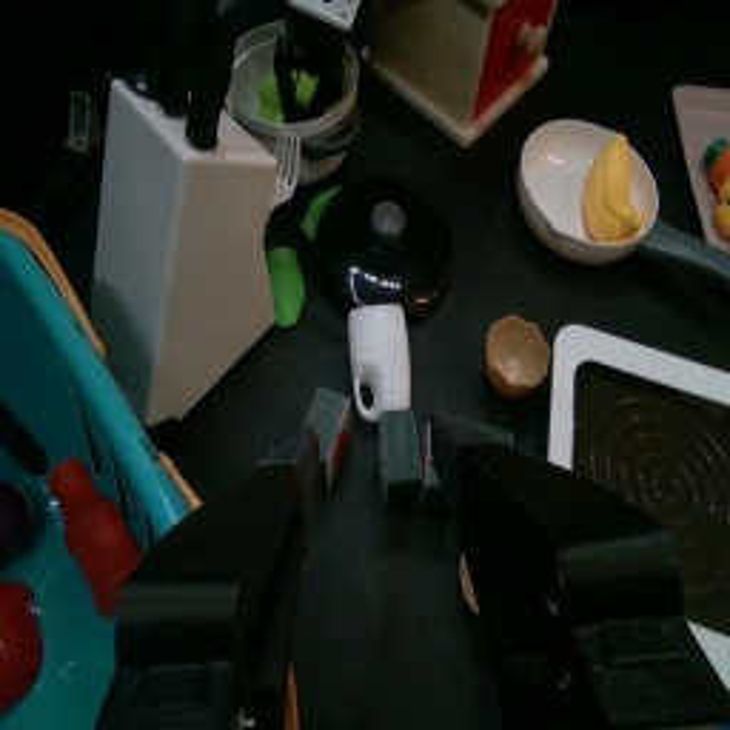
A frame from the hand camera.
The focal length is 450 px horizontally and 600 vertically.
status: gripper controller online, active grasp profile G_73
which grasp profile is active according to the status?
the active grasp profile is G_73.
Say the depth of point (494, 138). (in centimetres) A rough figure will do. Write numbers in words.
Forty-seven centimetres.
Given 70 centimetres, is the spot at (389, 260) nearer the camera than that? Reply YES or NO.
YES.
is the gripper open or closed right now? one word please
open
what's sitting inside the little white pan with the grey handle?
a yellow toy banana is in the white pan.
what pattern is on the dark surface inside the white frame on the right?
concentric rings
